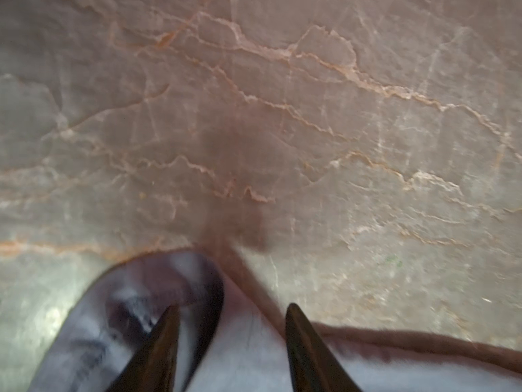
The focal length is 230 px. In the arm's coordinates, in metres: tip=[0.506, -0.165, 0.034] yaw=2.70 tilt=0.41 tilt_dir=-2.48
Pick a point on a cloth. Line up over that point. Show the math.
Cloth: pixel (91, 342)
Where the gripper would land: (224, 297)
Error right in the image ≈ -0.060 m
Error up in the image ≈ -0.014 m
Image right, in the arm's axes = (cos(yaw), sin(yaw)) = (cos(2.70), sin(2.70)) = (-0.904, 0.427)
Image up, in the arm's axes = (-sin(yaw), cos(yaw)) = (-0.427, -0.904)
Move = error right × image right + error up × image up = -0.060 × (-0.904, 0.427) + (-0.014) × (-0.427, -0.904) = (0.060, -0.013) m
Goal = tip + move = (0.506, -0.165) + (0.060, -0.013) = (0.566, -0.178) m
Length of the move = √(0.060² + (-0.013)²) = 0.061 m
Lined up before moving (within 0.02 m)? 0.061 ≥ 0.02, so no
